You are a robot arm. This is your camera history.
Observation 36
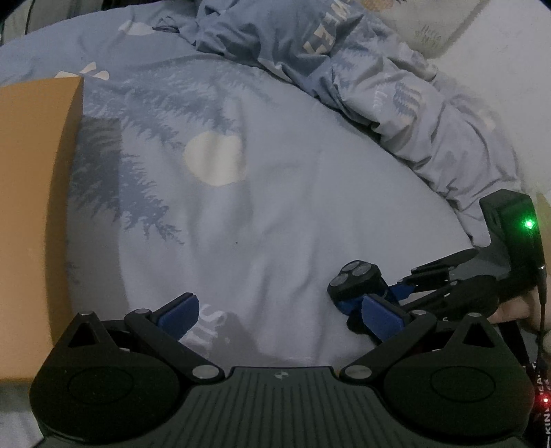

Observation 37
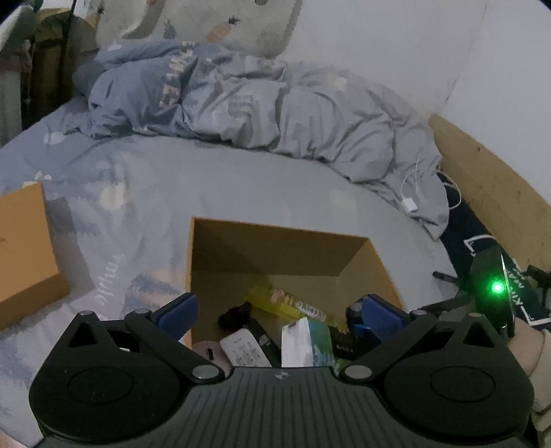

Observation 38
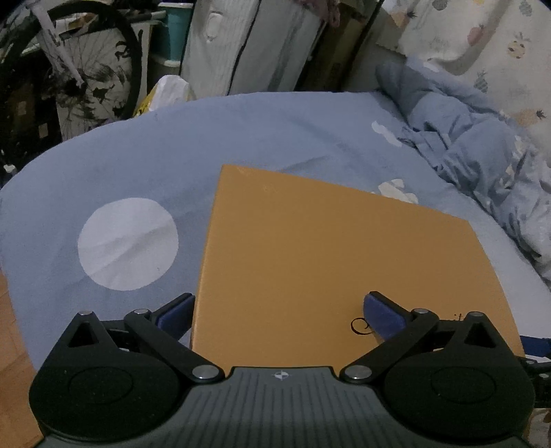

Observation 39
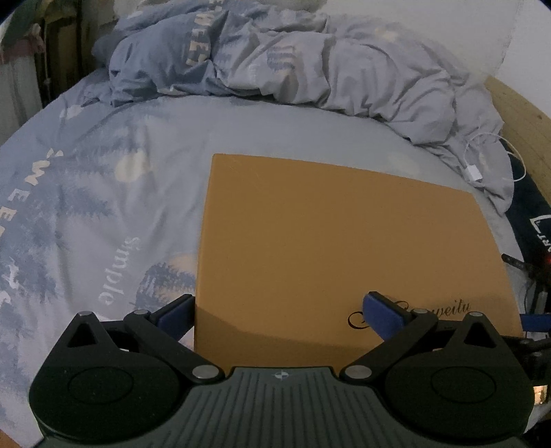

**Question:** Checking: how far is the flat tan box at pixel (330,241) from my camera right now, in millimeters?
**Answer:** Roughly 162 mm.

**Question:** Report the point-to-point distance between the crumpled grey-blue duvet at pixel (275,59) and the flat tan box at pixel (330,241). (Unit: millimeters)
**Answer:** Roughly 616 mm.

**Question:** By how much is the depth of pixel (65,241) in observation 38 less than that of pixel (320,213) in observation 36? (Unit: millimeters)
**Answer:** 138 mm.

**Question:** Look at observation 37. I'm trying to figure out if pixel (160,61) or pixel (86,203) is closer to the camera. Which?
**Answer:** Pixel (86,203).

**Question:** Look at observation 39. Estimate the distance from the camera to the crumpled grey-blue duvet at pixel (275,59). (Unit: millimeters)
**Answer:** Roughly 558 mm.

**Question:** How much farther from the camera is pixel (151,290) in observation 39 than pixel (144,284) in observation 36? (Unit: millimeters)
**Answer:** 101 mm.

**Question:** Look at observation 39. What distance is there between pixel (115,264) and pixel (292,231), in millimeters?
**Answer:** Roughly 241 mm.

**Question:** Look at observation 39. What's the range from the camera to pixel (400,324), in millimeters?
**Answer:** Roughly 98 mm.

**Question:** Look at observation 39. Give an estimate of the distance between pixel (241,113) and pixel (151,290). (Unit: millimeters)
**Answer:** Roughly 466 mm.

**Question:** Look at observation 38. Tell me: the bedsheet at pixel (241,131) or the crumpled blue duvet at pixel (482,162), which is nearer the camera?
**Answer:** The bedsheet.

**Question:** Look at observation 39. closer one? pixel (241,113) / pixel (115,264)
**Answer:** Pixel (115,264).

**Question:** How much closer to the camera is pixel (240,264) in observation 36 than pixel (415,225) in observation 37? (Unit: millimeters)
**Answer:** 627 mm.

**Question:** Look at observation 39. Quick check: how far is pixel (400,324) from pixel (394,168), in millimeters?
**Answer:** Roughly 544 mm.

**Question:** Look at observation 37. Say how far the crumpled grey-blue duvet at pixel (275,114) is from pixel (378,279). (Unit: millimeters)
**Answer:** Roughly 658 mm.

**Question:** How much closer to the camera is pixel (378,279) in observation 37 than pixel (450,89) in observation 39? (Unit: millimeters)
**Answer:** 279 mm.

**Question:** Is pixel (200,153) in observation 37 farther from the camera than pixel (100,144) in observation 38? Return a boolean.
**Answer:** True

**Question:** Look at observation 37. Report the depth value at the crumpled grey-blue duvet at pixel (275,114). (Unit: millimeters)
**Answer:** Roughly 802 mm.

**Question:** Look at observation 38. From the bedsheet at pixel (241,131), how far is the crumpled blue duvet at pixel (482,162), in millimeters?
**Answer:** Roughly 577 mm.

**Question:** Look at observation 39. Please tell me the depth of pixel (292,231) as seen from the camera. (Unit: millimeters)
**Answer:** Roughly 159 mm.

